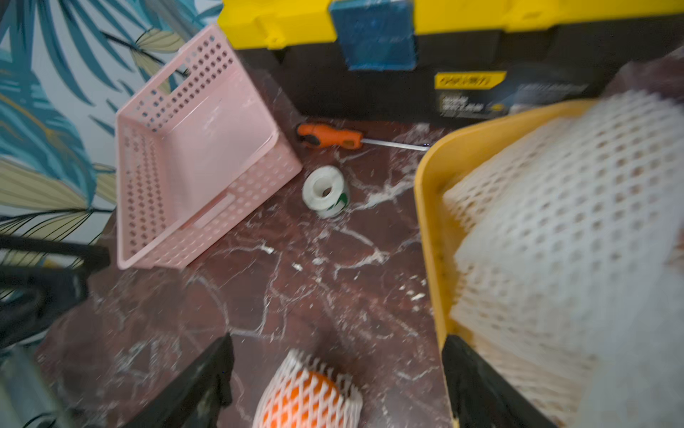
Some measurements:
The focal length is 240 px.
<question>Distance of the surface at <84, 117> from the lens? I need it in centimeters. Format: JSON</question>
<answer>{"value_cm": 49.4}</answer>
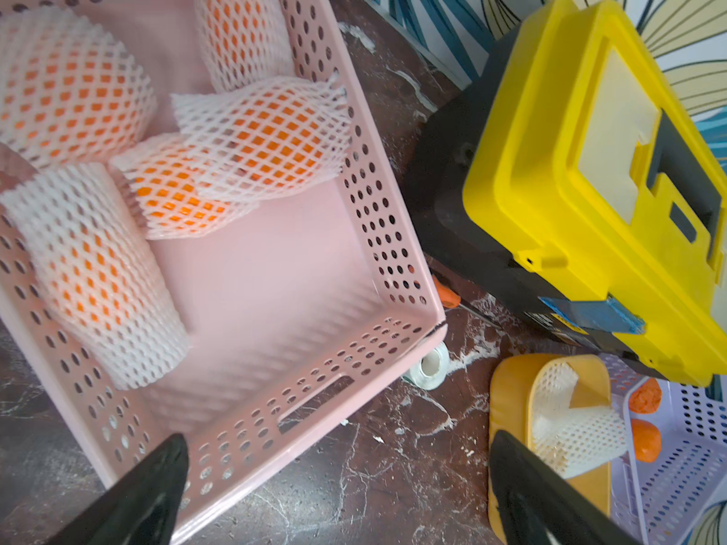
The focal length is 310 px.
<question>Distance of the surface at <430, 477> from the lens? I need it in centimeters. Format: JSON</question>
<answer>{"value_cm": 37.3}</answer>
